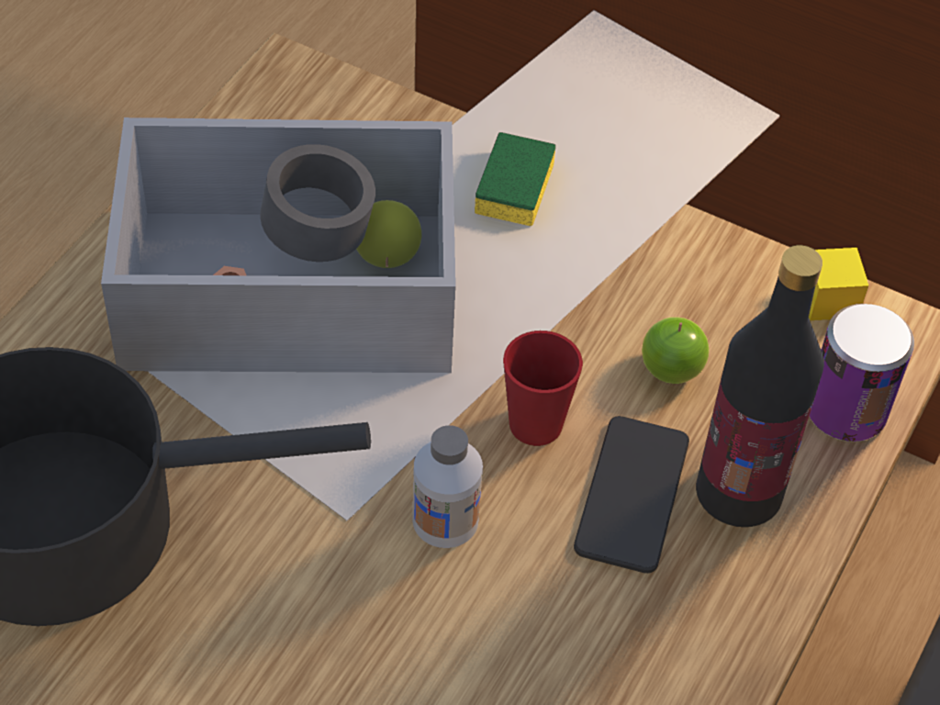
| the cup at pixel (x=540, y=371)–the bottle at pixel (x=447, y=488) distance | 0.2 metres |
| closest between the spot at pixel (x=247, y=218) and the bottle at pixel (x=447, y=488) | The bottle at pixel (x=447, y=488) |
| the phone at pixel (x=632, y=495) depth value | 1.6 metres |
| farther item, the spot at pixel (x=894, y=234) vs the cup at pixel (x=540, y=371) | The spot at pixel (x=894, y=234) |
